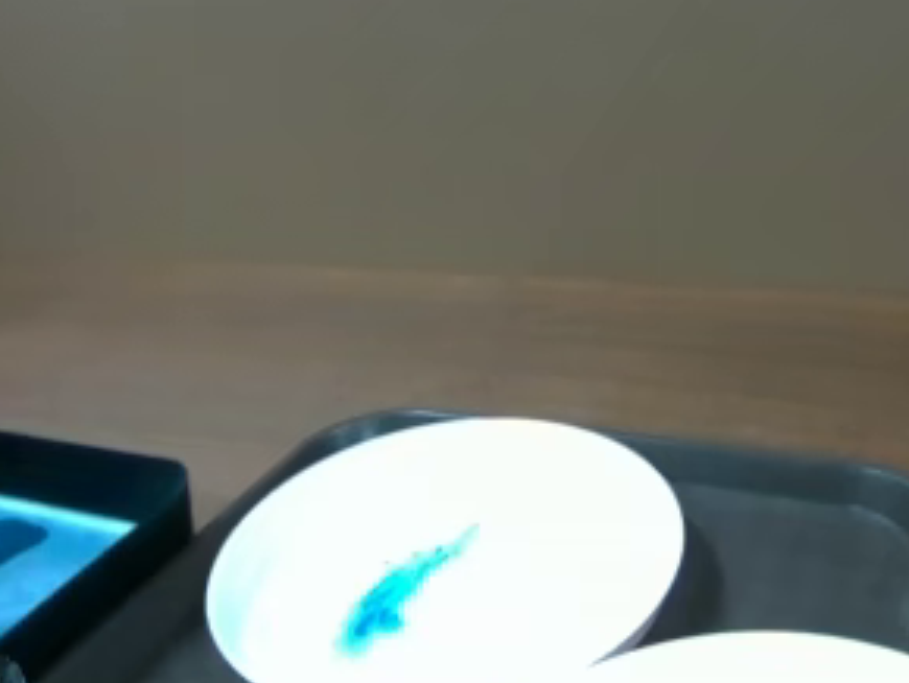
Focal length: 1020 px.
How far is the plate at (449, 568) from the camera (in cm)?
40.3
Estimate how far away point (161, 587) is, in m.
0.41
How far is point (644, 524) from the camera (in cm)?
39.7
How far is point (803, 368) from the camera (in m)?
0.54
